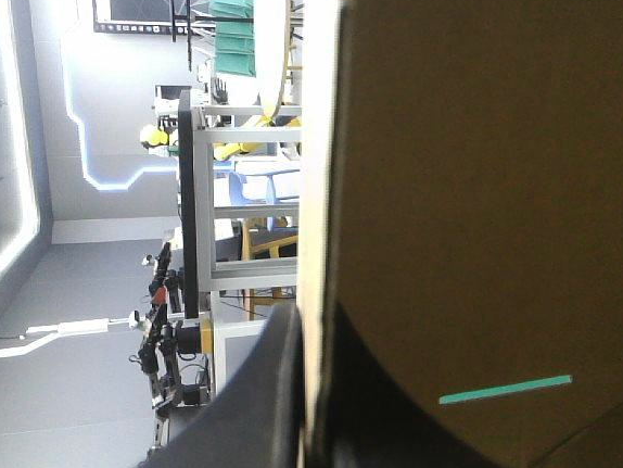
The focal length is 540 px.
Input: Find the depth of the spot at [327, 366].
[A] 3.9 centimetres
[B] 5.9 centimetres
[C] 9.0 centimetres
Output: C
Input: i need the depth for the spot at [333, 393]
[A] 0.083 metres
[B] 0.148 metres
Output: A
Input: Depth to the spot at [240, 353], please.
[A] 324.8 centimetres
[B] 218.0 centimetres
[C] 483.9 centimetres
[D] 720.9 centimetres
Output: B
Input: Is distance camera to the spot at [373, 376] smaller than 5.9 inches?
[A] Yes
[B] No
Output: A
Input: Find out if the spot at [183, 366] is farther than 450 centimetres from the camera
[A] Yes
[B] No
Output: B
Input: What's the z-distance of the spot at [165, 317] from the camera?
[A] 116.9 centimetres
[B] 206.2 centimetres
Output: B
